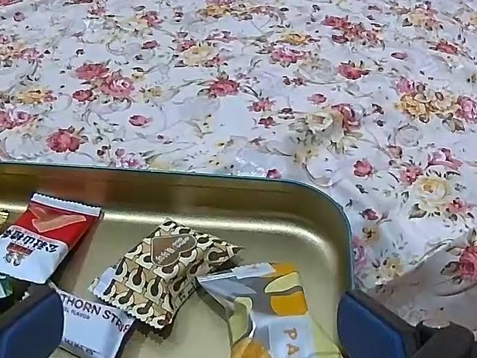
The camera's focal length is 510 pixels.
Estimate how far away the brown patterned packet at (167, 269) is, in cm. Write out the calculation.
Physical size: about 5.9 cm
Opposite edges: (126, 313), (203, 232)
Apparent size = sqrt((203 - 126)^2 + (313 - 232)^2) = 112 px
Distance = focal length * physical size / apparent size = 510 * 5.9 / 112 = 26.9 cm
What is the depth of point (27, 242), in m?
0.27
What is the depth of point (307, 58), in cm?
41.6
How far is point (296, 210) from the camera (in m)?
0.29
